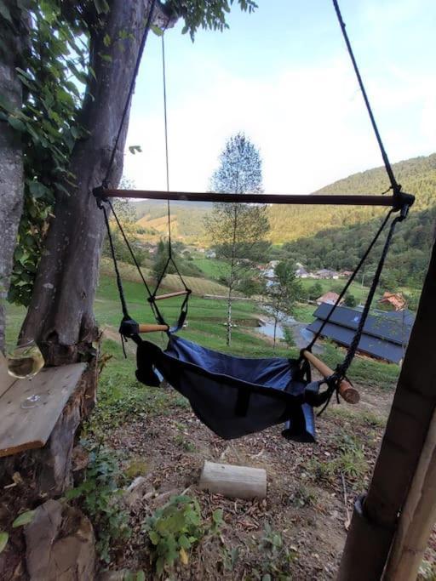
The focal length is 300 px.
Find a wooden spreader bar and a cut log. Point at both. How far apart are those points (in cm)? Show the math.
Wooden spreader bar: pixel (262, 198), depth ≈ 90.7 cm
Cut log: pixel (233, 481), depth ≈ 158.4 cm
Gap across the image ≈ 128.5 cm
Depth gap = 158.4 − 90.7 = 67.7 cm
Straight-line distance = √(gap across the image² + depth gap²) = √(128.5² + 67.7²) = 145.2 cm
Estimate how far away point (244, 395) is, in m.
1.10
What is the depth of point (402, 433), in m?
0.74
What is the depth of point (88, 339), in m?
1.25
